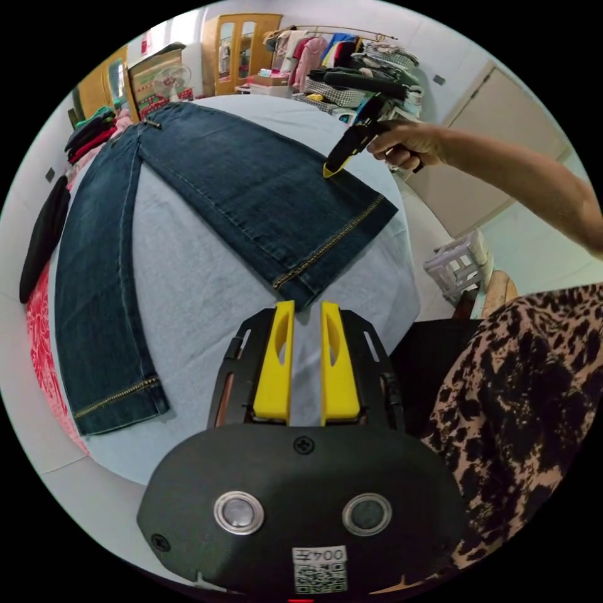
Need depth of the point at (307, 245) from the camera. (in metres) ~0.308 m
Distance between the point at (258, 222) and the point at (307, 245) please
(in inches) ~4.1 in
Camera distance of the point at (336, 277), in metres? ~0.309 m
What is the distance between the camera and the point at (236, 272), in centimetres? ~28.3 cm
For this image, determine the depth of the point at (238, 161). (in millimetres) ~336 mm
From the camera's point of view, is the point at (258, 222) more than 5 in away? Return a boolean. True
